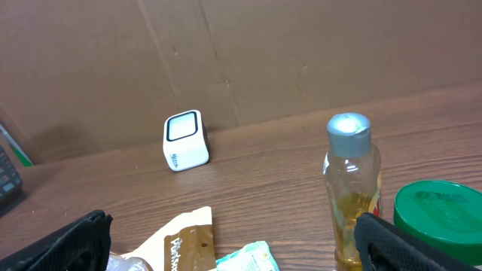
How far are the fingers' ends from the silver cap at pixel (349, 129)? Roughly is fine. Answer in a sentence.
The silver cap at pixel (349, 129) lies roughly 5 in from the fingertips.

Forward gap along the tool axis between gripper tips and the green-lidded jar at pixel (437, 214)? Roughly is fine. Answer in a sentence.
The green-lidded jar at pixel (437, 214) lies ahead of the gripper tips, along the gripper axis, by 3 in.

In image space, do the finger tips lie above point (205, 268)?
Yes.

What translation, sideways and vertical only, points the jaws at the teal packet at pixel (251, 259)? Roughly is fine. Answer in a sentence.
Relative to where the gripper currently aims, the teal packet at pixel (251, 259) lies 1 in to the right and 6 in down.

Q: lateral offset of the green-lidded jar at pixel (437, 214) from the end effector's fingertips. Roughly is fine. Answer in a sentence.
The lateral offset of the green-lidded jar at pixel (437, 214) from the gripper fingertips is 6 in to the right.

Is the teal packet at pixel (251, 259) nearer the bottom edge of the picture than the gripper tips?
Yes.

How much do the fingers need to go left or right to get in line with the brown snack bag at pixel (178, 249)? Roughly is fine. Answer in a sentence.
With respect to the gripper tips, the lateral displacement of the brown snack bag at pixel (178, 249) is 3 in to the left.

